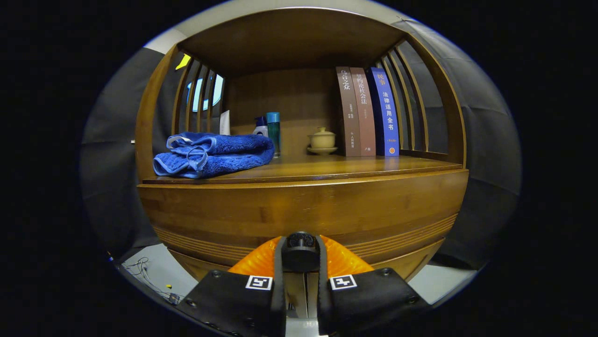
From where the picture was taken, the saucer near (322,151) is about 0.39 m away.
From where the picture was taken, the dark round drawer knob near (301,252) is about 0.10 m away.
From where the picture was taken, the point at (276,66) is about 0.39 m away.
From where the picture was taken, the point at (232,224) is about 0.14 m away.
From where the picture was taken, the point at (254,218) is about 0.14 m away.
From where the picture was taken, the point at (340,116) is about 0.35 m away.
